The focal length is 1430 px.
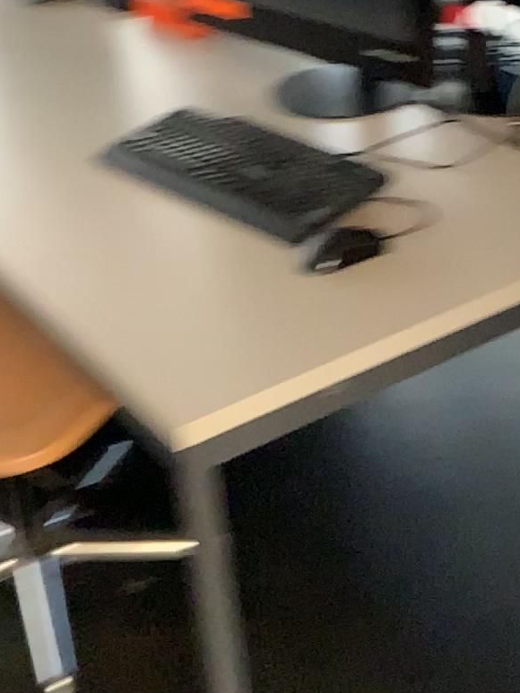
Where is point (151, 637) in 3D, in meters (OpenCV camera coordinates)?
(-0.17, 0.44, 2.33)

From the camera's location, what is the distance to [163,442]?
1475mm

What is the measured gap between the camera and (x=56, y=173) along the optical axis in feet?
6.64

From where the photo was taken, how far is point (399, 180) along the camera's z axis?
190 centimetres

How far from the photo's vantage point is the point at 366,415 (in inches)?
107

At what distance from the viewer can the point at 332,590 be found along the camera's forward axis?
2.33 metres

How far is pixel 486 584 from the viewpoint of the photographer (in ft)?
7.53

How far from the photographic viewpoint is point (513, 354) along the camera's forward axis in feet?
9.13

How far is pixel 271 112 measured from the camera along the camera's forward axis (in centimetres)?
214

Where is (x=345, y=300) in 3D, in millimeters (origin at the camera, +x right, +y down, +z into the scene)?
(97, -51, 1644)

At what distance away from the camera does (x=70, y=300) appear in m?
1.69
